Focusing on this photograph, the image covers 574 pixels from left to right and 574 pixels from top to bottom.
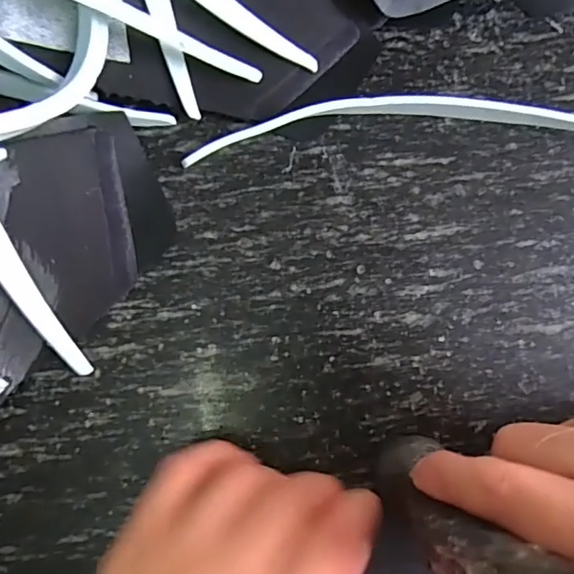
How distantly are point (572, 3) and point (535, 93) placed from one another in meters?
0.051

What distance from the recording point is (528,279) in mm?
232

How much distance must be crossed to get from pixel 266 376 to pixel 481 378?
0.095 m

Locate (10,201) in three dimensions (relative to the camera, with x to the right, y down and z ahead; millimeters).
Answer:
(-107, -33, 209)

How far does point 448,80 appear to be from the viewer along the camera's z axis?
245 millimetres

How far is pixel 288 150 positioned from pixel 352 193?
0.035 metres

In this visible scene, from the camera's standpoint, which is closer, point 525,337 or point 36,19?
point 36,19

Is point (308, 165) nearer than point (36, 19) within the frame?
No

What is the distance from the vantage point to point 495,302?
23.0 centimetres

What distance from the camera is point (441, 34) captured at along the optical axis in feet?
0.814

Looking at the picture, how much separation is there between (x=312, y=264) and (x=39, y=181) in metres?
0.115

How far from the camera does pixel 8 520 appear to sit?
21.2cm

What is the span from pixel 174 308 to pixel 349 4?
16.0 cm

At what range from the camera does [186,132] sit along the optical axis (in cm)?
23.8

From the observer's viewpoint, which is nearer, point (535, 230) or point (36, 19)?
point (36, 19)

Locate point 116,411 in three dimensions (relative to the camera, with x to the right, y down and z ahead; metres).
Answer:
(-0.071, 0.052, 0.219)

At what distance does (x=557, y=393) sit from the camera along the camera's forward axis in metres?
0.224

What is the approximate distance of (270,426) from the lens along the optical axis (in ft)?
0.719

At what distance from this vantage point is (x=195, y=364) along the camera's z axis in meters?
0.223

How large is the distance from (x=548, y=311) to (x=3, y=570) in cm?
25.4

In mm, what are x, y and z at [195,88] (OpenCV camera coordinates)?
(-39, -85, 229)
